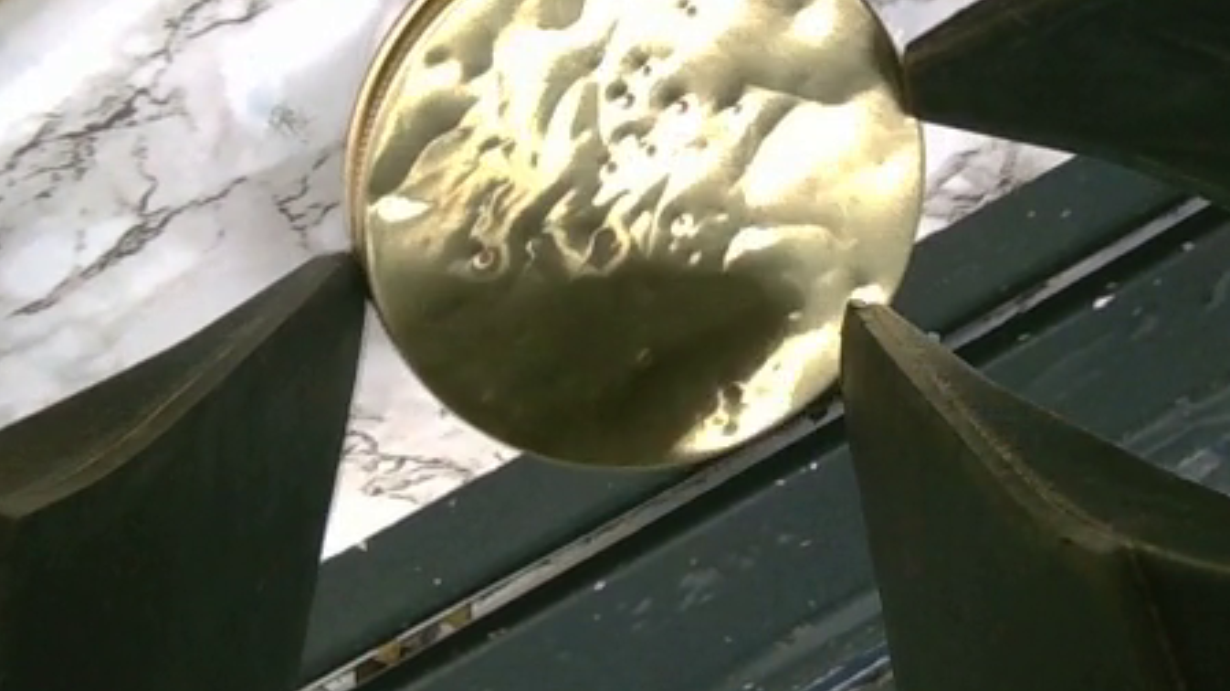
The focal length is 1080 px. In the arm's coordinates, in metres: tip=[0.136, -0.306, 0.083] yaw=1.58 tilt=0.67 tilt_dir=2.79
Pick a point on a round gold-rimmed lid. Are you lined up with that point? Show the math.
Round gold-rimmed lid: at (636, 135)
Where the gripper would land if it went straight down: (602, 332)
Offset right in the image ≈ 0.004 m
Offset up in the image ≈ 0.028 m
Image right, in the arm's axes = (cos(yaw), sin(yaw)) = (cos(1.58), sin(1.58)) = (-0.009, 1.000)
Image up, in the arm's axes = (-sin(yaw), cos(yaw)) = (-1.000, -0.009)
Move = offset right * image right + offset up * image up = 0.004 * (-0.009, 1.000) + 0.028 * (-1.000, -0.009) = (-0.028, 0.004) m
Goal = tip + move = (0.136, -0.306) + (-0.028, 0.004) = (0.108, -0.302) m
Distance to move = sqrt((-0.028)^2 + 0.004^2) = 0.028 m
Lined up (within 0.02 m)? 0.028 >= 0.02, so no
